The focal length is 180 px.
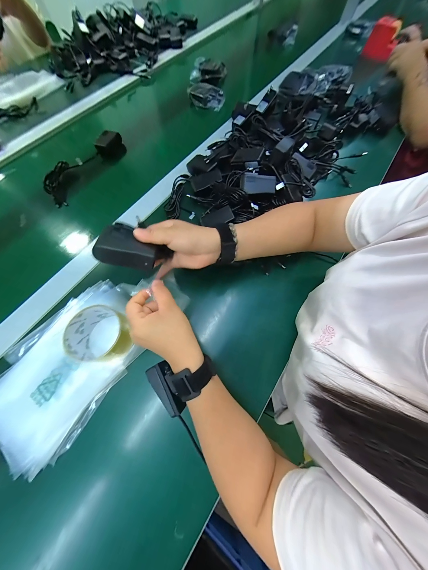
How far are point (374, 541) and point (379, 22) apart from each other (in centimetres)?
124.1

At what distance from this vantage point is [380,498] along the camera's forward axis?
0.129 metres

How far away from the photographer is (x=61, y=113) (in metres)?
0.627

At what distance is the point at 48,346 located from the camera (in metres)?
0.309

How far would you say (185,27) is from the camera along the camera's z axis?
80.2cm

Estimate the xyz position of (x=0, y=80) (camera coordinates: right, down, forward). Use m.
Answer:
(-0.736, -0.706, 0.631)

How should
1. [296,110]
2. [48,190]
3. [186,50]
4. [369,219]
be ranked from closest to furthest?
[369,219] → [48,190] → [296,110] → [186,50]

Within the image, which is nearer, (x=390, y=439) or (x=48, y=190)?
(x=390, y=439)

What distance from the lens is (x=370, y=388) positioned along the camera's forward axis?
15.2 cm

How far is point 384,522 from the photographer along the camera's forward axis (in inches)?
4.82

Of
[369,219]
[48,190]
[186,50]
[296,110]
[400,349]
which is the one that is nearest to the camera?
[400,349]

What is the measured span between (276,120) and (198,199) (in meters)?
0.337

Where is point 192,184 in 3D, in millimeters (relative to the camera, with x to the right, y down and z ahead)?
(-52, -239, 433)

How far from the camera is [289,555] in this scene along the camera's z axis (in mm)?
153

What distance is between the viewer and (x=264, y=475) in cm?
20.7

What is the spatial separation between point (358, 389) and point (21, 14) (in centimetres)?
124.6

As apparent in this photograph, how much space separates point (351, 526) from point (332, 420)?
6.7cm

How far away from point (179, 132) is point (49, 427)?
1.622 m

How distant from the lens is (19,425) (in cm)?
26.9

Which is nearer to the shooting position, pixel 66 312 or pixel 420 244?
pixel 420 244

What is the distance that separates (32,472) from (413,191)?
56.9 centimetres

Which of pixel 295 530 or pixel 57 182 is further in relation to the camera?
pixel 57 182

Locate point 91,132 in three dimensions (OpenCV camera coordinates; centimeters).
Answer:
(-49.4, -61.4, 73.8)
